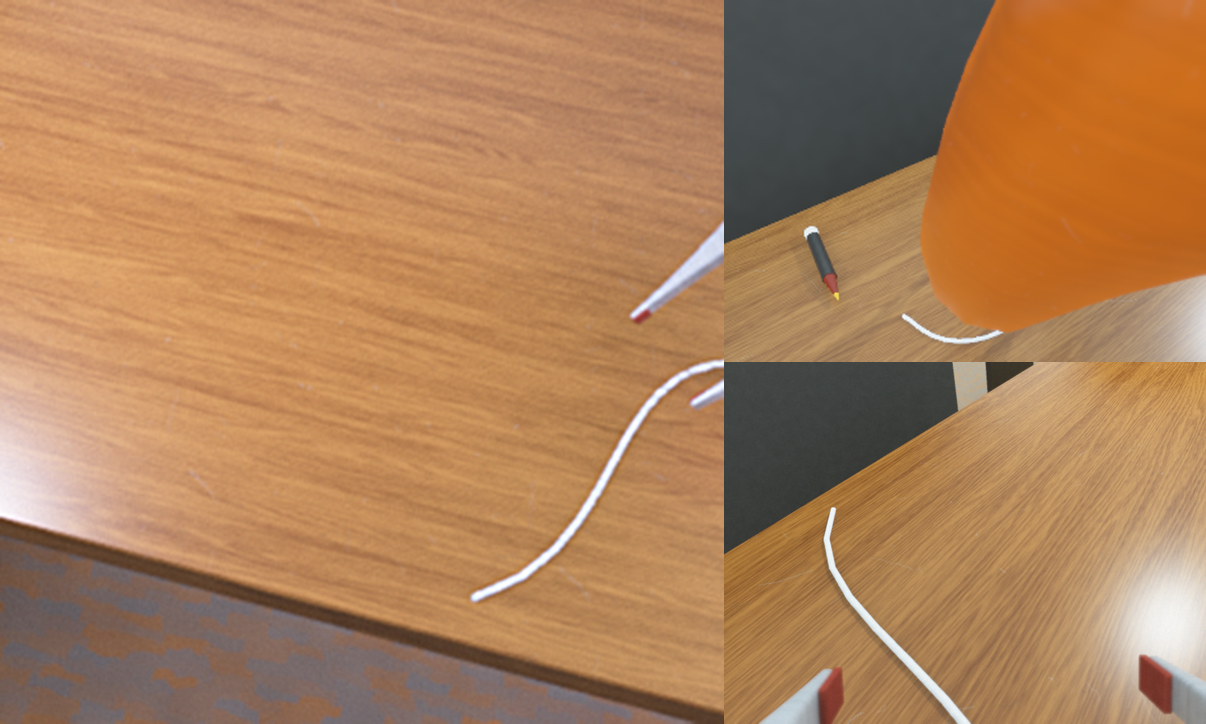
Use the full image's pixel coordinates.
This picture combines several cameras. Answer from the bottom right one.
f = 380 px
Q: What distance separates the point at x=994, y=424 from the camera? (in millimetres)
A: ~420 millimetres
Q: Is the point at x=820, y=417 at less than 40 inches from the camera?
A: yep
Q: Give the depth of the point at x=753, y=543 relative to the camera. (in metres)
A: ~0.29 metres
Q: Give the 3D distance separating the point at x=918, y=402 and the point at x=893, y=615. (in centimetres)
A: ~79 centimetres
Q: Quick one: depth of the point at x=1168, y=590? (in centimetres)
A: ~21 centimetres
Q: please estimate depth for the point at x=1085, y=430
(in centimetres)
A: ~38 centimetres
